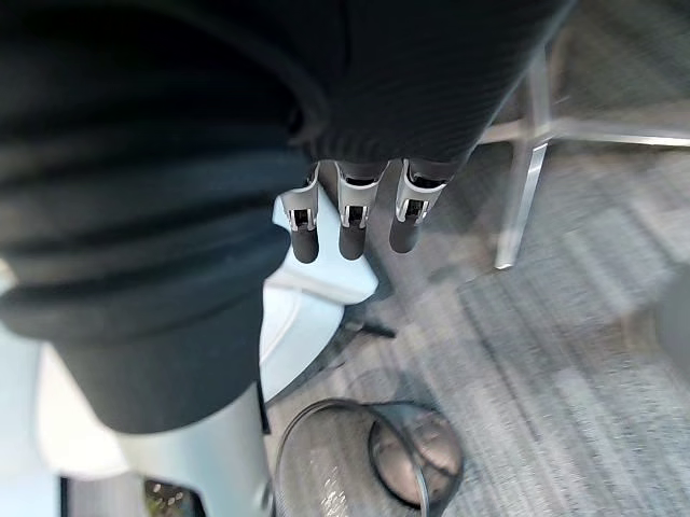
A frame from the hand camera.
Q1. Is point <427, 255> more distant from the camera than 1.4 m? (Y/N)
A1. N

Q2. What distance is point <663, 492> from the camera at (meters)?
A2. 0.398 m.

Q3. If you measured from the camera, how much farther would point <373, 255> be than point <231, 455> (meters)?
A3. The gap is 0.655 m.

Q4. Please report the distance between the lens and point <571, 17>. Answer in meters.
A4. It's roughly 0.559 m from the lens.

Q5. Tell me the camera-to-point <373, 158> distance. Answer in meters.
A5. Estimated at 0.070 m.

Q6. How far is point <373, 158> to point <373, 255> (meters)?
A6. 0.658 m or so.

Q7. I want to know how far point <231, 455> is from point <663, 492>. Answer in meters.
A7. I get 0.601 m.

